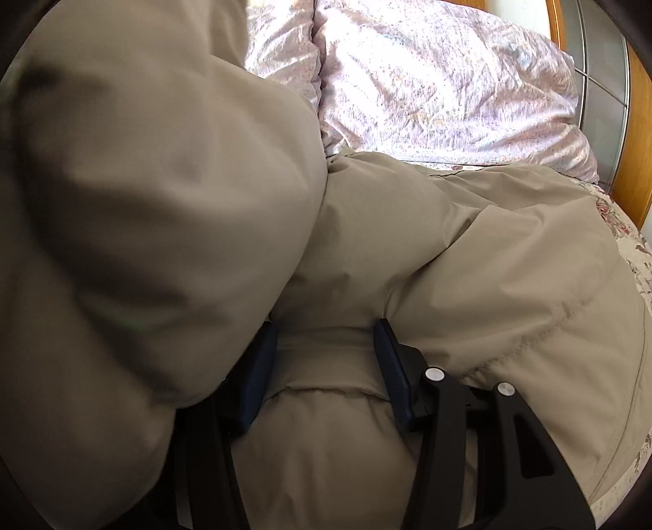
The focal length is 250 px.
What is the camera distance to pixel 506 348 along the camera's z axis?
8.7 cm

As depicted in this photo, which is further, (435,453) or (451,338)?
(451,338)

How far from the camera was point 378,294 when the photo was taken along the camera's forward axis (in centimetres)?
11.1

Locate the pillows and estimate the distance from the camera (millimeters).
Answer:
(448,89), 269 millimeters

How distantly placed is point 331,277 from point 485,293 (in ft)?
0.24

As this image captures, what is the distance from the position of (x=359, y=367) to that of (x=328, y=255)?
0.172ft

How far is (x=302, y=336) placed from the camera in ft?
0.39

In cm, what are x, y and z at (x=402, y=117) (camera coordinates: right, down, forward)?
(11.3, -21.4, 30.7)

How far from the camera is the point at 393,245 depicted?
11.0 centimetres

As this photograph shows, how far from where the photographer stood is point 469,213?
128 millimetres

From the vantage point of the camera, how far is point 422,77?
0.27 metres

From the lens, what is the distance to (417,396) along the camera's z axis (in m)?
0.07

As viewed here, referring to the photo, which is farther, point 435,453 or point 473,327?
point 473,327

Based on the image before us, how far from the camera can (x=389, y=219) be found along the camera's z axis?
0.11 meters

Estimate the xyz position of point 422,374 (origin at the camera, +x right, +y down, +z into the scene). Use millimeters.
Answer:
(33, 37, 74)

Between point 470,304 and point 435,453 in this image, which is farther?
point 470,304

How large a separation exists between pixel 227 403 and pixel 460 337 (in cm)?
10.0

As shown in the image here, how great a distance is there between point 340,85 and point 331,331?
1.225 feet
